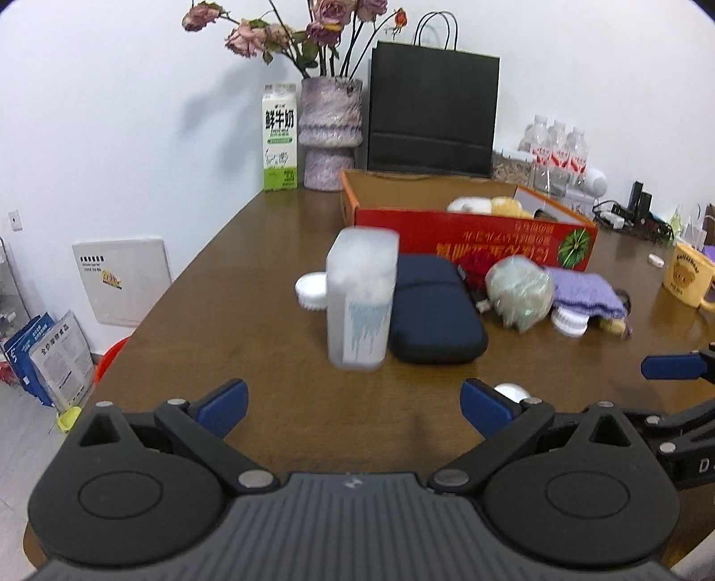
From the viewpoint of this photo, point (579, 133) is 63 cm away.
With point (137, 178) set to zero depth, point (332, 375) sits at -52 cm.
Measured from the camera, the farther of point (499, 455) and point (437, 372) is point (437, 372).
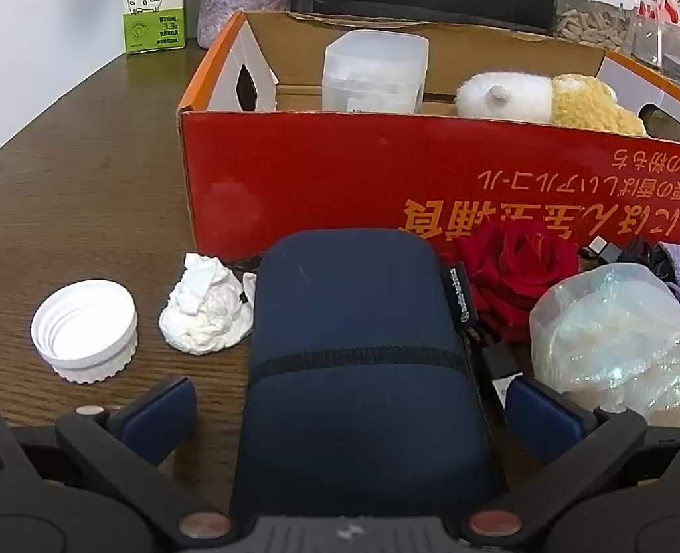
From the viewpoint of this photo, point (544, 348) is 14 cm away.
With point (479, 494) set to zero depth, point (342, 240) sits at 7 cm.
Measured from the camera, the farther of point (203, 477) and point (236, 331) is point (236, 331).
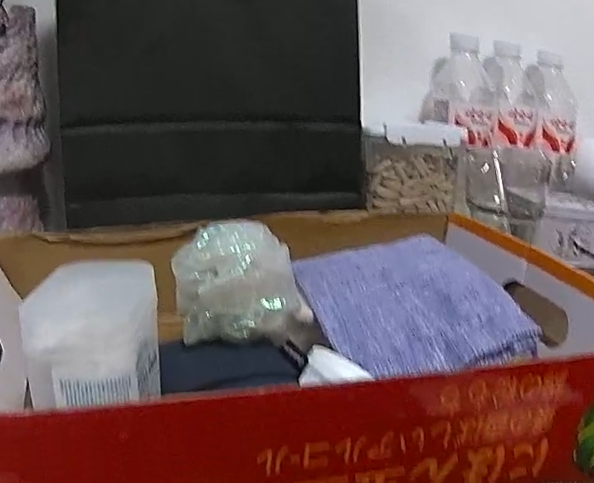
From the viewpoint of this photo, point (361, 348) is 29 cm away.
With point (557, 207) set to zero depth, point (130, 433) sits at -43 cm.
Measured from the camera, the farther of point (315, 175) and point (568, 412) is point (315, 175).
